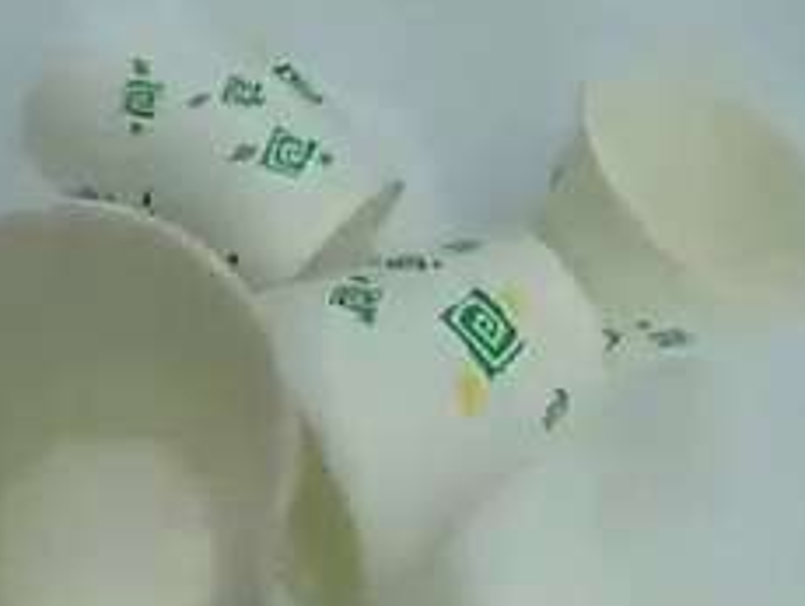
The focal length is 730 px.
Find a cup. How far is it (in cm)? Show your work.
Location: (435, 362)
Endpoints: (291, 284), (485, 491)
Span in pixels = sqrt((485 - 291)^2 + (491 - 284)^2) = 284 px
Actual span: about 5.6 cm
Depth = focal length * actual span / span in pixels = 730 * 5.6 / 284 = 14.4 cm
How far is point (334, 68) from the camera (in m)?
0.25
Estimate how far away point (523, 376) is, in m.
0.15
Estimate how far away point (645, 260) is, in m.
0.14
